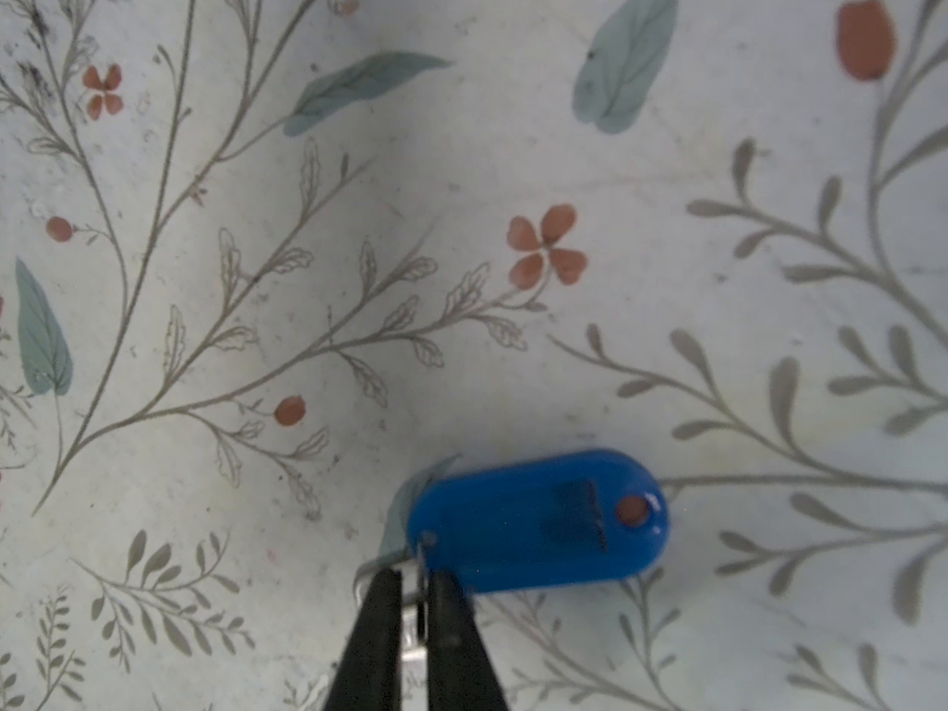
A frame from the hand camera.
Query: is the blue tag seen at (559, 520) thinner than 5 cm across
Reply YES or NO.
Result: YES.
